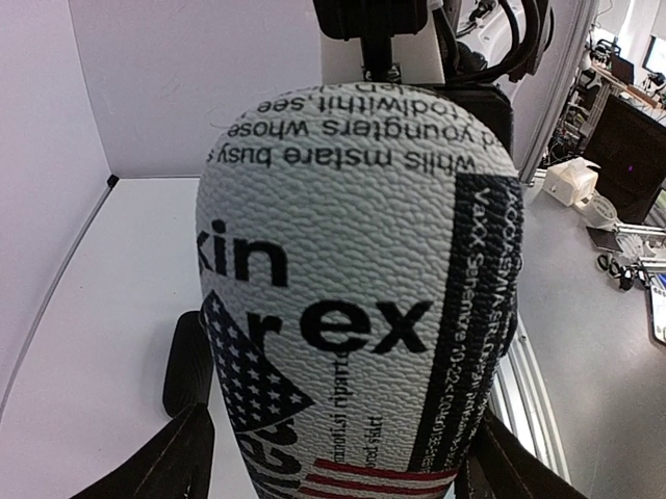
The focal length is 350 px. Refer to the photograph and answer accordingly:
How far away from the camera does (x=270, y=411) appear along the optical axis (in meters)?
0.06

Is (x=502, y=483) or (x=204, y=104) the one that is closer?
(x=502, y=483)

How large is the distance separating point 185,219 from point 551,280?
72.5cm

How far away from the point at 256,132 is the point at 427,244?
1.26 inches

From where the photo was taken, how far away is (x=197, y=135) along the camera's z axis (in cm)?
72.4

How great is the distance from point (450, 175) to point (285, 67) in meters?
0.67

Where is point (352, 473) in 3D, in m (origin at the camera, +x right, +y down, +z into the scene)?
(0.006, 0.051, 0.068)

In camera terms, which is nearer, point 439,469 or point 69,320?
point 439,469

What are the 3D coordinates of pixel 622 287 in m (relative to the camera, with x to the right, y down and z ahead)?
(0.645, 0.094, 0.570)

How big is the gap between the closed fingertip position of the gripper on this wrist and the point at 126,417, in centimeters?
43.6

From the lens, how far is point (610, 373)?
1.439ft

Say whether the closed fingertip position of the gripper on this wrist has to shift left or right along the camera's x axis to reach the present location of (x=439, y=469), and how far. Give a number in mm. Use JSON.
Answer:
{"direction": "right", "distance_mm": 27}

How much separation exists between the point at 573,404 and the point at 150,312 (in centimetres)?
67.7

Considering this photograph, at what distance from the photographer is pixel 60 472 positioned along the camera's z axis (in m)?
0.31

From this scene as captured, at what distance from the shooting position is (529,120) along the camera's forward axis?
70.9 centimetres

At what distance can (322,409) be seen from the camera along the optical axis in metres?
0.06

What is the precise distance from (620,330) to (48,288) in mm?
1093

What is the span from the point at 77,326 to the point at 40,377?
0.11m

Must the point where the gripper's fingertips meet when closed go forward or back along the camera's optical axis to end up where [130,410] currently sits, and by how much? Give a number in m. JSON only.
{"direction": "forward", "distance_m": 0.303}

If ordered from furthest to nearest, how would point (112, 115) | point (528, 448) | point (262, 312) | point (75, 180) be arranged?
point (112, 115)
point (75, 180)
point (528, 448)
point (262, 312)

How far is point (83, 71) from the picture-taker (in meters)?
0.58

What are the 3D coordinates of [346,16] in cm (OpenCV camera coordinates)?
(0.7, -7.0, 9.4)

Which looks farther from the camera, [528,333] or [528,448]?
[528,333]

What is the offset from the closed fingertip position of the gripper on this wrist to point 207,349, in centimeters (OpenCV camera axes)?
(-15.5, 9.0, 35.4)

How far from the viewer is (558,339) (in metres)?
0.49

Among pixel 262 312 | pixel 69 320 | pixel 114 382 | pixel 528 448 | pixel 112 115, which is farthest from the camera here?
pixel 112 115

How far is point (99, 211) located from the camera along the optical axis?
2.206 feet
